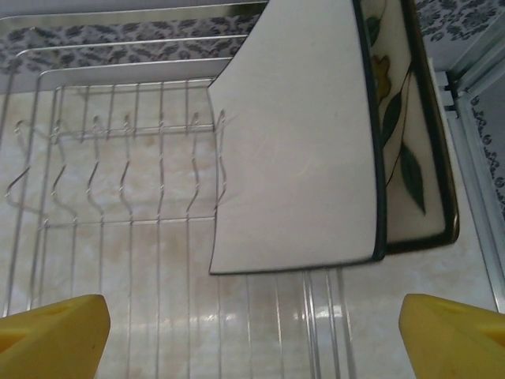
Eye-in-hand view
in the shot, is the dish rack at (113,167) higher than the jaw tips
Yes.
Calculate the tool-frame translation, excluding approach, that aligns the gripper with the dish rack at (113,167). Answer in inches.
Move the gripper 6.6 in left and 2.5 in down.
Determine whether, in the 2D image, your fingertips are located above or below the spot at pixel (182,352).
The fingertips appear above the spot at pixel (182,352) in the 2D image.
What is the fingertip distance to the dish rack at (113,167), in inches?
Estimated at 13.1 in.
